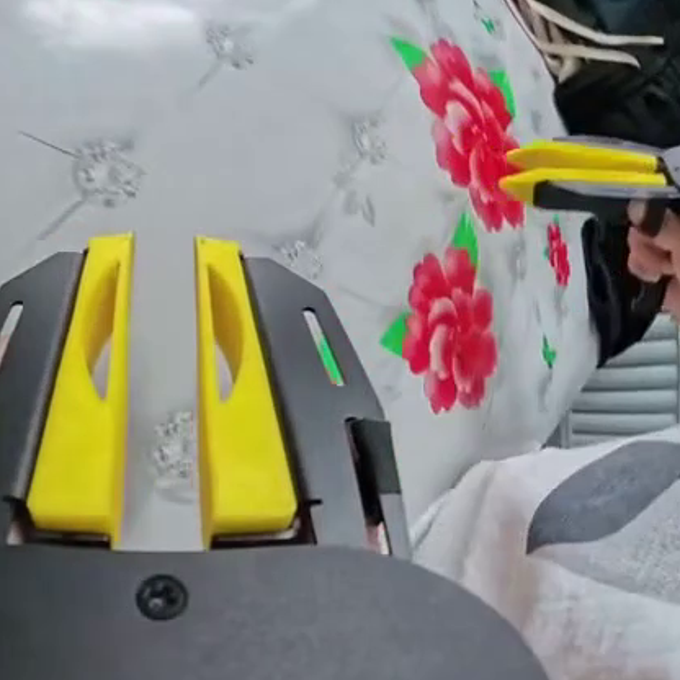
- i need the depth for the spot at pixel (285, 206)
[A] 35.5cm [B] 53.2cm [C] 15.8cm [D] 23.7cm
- D
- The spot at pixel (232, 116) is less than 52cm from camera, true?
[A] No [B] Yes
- B
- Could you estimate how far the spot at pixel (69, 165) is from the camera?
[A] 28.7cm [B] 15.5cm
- B
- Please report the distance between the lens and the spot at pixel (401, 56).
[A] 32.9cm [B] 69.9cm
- A
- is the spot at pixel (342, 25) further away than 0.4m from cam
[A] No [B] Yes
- A
